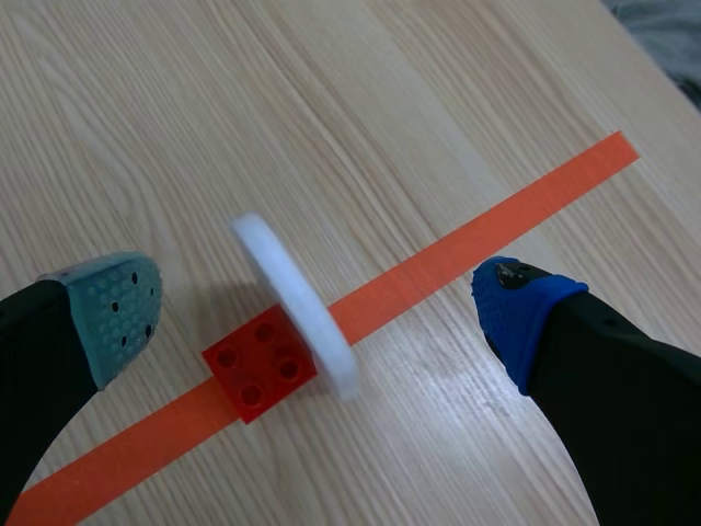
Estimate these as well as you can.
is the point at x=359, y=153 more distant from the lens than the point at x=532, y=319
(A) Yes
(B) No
A
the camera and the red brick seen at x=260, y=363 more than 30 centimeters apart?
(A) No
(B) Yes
A
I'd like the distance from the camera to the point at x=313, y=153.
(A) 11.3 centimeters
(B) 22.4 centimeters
B
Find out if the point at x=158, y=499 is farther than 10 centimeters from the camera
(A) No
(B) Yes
B
